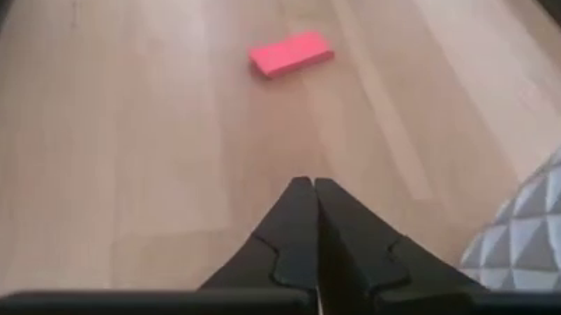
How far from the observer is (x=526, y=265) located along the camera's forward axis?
12.4 cm

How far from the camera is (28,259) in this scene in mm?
164

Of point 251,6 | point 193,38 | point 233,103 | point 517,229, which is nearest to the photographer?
point 517,229

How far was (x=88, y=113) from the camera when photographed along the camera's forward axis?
0.209m

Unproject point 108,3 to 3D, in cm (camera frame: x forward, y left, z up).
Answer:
(25.9, 10.1, 9.0)

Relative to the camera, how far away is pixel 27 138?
0.644 ft

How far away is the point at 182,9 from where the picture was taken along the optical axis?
0.266m

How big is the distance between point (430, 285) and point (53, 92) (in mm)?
204

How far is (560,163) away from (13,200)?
18.9cm

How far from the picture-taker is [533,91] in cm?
26.7

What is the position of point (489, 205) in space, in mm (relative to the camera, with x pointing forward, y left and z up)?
(212, -95, -22)

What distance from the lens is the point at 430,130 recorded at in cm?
23.6

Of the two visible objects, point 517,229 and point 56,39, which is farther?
point 56,39

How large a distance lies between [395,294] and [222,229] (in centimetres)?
12.9

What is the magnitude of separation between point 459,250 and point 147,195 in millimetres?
133

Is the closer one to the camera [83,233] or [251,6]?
[83,233]

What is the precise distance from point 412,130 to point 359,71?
0.046 m

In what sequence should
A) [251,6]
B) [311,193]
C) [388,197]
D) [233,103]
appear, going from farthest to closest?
[251,6] > [233,103] > [388,197] > [311,193]

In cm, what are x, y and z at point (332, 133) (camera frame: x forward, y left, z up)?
(22.5, -2.5, 1.2)

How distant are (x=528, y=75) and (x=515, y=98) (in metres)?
0.026

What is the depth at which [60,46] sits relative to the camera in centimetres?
23.3

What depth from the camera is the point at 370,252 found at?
74mm

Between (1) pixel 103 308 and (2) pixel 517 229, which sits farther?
(2) pixel 517 229
